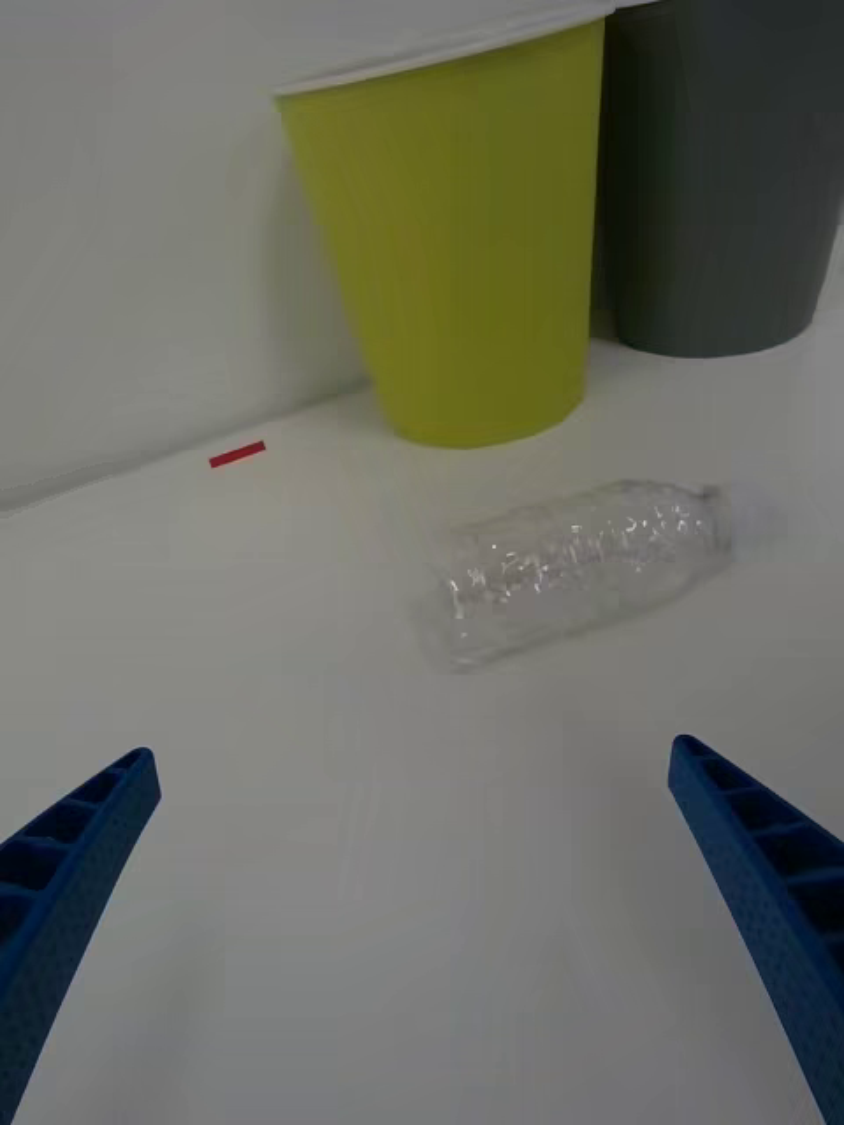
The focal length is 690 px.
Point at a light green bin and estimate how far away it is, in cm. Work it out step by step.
Pixel: (458, 239)
Endpoints: (440, 60), (529, 434)
Apparent size = √((529 - 440)² + (434 - 60)²) = 384 px
Actual size ≈ 22.6 cm
Distance = focal length × actual size / apparent size = 690 × 22.6 / 384 = 40.6 cm
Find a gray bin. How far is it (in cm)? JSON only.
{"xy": [721, 167], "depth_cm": 44.1}
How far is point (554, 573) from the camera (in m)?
0.31
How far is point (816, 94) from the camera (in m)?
0.41
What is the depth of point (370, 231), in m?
0.40
